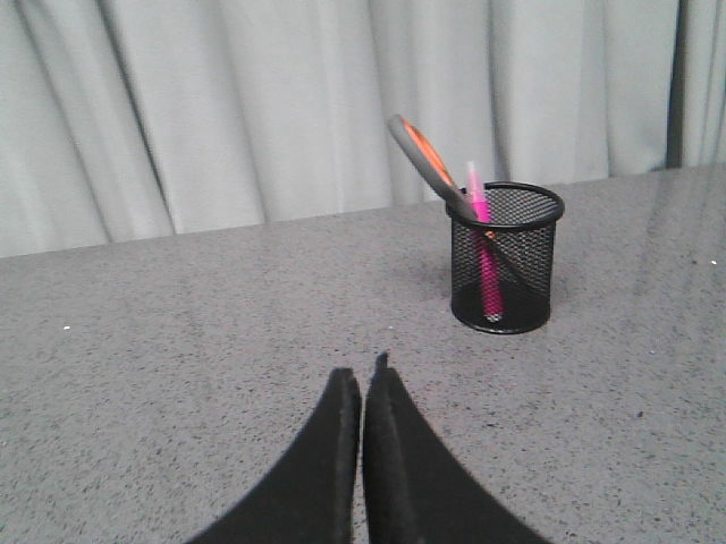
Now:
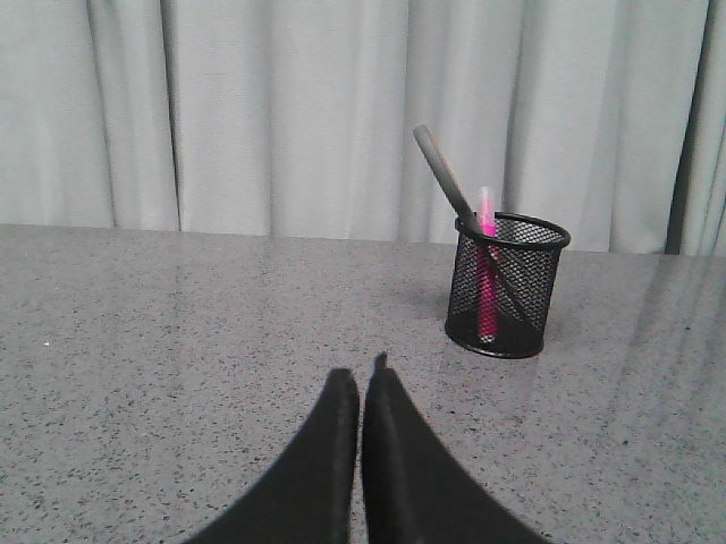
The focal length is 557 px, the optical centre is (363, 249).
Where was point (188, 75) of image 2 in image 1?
[148, 77]
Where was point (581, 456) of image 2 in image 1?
[598, 438]
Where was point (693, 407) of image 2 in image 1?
[704, 359]
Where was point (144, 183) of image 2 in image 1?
[128, 193]
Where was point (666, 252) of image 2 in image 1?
[667, 165]
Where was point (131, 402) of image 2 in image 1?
[159, 453]
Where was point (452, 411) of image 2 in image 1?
[467, 408]
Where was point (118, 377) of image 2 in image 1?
[142, 426]
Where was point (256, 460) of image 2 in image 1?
hidden
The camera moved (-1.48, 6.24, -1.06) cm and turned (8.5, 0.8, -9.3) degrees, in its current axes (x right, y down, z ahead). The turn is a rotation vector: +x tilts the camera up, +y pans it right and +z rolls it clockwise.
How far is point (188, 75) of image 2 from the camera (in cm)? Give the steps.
In image 1: (148, 77)
Lens distortion: small
Corrected for the turn = (148, 77) rotated by (-8.5, -0.8, 9.3) degrees = (171, 132)
Disparity in y = 132 − 75 = 57 px
Pixels from centre = 132 − 249 = -117 px
Depth = (focal length × move down − pixels from centre × move ahead) / disparity = (557 × 6.24 − (-117) × (-1.06)) / 57 = (3475.68 − 124.02) / 57 = 3351.66 / 57 = 58.8 cm
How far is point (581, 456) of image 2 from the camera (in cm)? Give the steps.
In image 1: (598, 438)
Lens distortion: small
Corrected for the turn = (598, 438) rotated by (-8.5, -0.8, 9.3) degrees = (562, 572)
Disparity in y = 572 − 456 = 116 px
Pixels from centre = 572 − 249 = 323 px
Depth = (focal length × move down − pixels from centre × move ahead) / disparity = (557 × 6.24 − 323 × (-1.06)) / 116 = (3475.68 − (-342.38)) / 116 = 3818.06 / 116 = 32.9 cm
